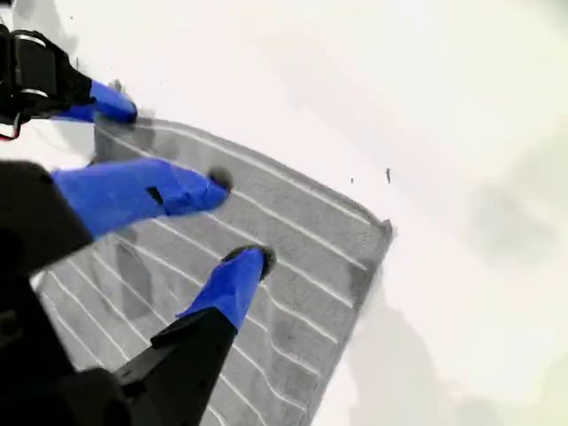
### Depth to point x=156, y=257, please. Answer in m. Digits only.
0.334

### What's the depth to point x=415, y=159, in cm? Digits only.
23.2

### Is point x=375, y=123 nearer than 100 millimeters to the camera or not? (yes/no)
no

